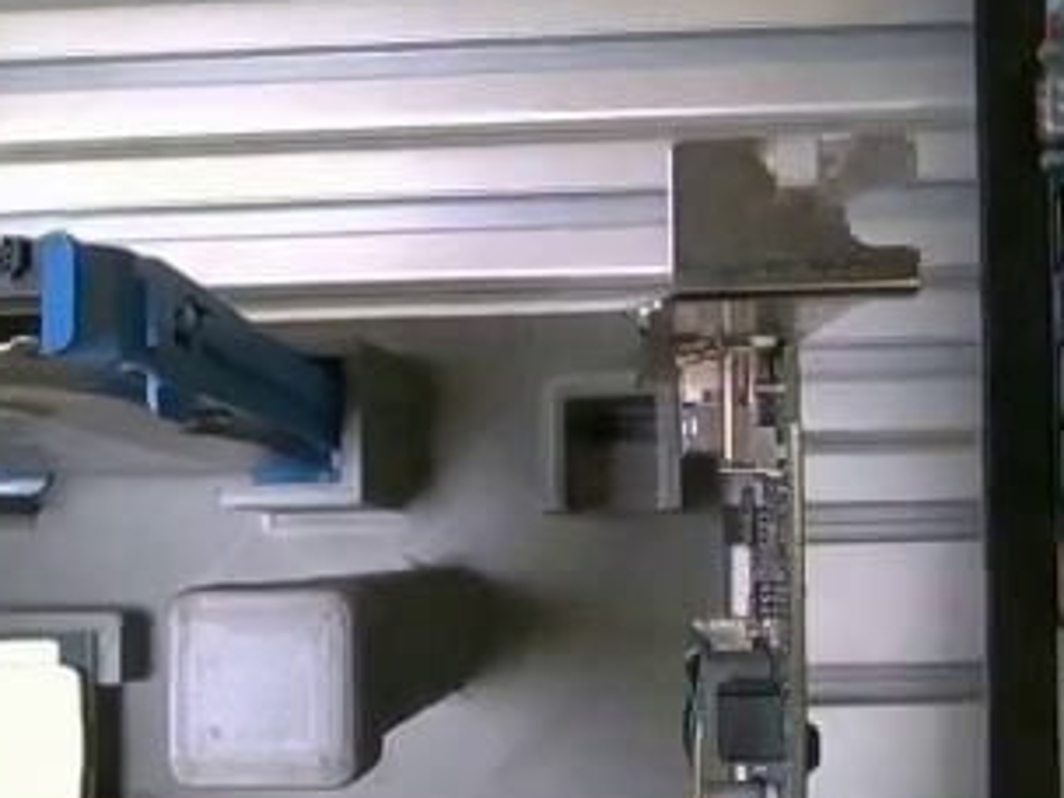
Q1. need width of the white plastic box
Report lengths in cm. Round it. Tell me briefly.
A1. The white plastic box: about 3 cm.

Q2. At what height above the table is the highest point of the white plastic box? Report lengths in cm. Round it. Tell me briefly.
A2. Its top is 15 cm up.

